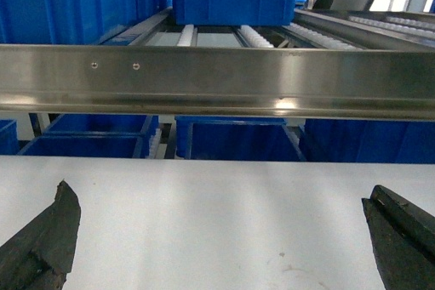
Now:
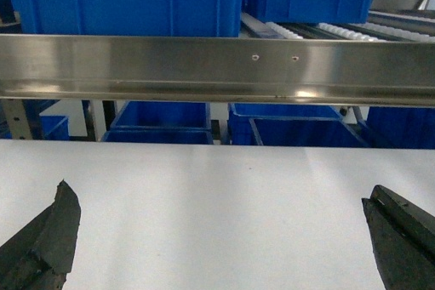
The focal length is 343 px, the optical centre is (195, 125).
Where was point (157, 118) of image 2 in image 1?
[110, 122]
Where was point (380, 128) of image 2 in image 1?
[315, 134]
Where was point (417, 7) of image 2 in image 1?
[367, 8]
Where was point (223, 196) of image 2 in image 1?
hidden
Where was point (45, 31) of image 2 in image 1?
out of view
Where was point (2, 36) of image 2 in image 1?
out of view
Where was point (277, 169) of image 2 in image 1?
[126, 184]
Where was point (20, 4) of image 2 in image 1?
out of view
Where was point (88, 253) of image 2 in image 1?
out of view
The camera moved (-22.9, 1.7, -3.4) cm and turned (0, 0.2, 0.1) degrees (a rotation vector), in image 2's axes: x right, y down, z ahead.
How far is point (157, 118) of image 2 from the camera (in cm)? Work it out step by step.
In image 1: (110, 122)
Lens distortion: small
Corrected for the turn = (110, 122) rotated by (0, -0.2, -0.1) degrees = (109, 122)
Disparity in x = 109 - 157 = -48 px
Pixels from centre = 109 - 195 = -86 px
Depth = (focal length × move right - pixels from centre × move ahead) / disparity = (343 × (-22.9) - (-86) × (-3.4)) / (-48) = (-7854.7 - 292.4) / (-48) = -8147.1 / (-48) = 169.7 cm
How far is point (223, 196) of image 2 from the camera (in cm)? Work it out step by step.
In image 1: hidden, so can't triangulate
Depth ≈ 48.2 cm
